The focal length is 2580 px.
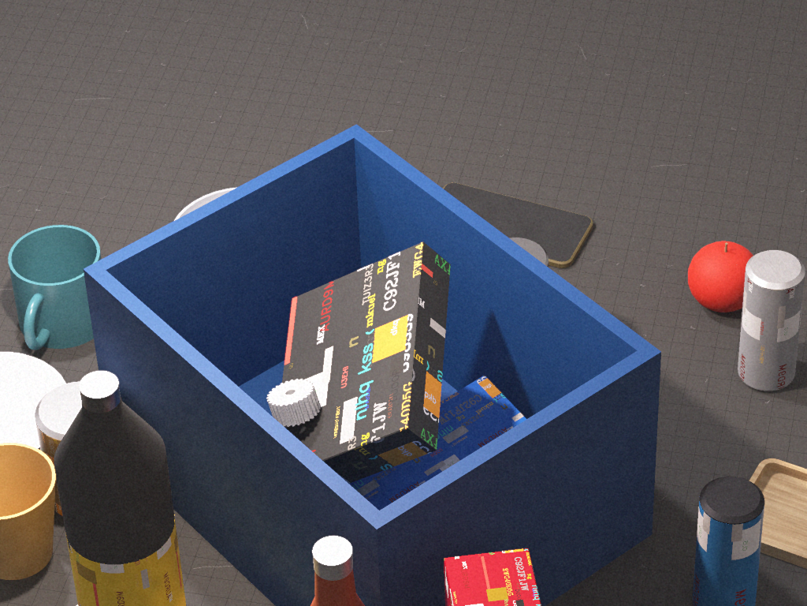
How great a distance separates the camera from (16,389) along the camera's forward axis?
94.82 inches

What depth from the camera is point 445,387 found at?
2398mm

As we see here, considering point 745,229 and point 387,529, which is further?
point 745,229

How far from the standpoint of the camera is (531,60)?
2.771 meters

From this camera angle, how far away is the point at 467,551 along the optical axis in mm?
2075

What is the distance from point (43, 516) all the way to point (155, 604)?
166 mm

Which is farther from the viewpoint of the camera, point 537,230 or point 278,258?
point 537,230

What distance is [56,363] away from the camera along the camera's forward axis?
2.442m

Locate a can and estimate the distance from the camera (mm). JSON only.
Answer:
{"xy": [728, 543], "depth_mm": 2105}

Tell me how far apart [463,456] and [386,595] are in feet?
0.754

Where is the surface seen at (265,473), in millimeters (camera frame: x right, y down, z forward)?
(-112, 138, 2096)

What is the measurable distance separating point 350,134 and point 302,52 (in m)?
0.480

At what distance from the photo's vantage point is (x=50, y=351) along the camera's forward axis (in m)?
2.455

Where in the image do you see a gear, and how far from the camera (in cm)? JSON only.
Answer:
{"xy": [294, 402], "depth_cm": 214.0}

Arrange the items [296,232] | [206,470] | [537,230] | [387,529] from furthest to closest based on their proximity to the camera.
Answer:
[537,230] > [296,232] > [206,470] > [387,529]

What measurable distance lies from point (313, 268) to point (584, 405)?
40.4 cm

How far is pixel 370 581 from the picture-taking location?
6.652 ft

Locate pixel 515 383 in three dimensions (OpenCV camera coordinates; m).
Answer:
(0.100, 0.071, 2.299)

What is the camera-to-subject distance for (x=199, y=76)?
276.8 cm
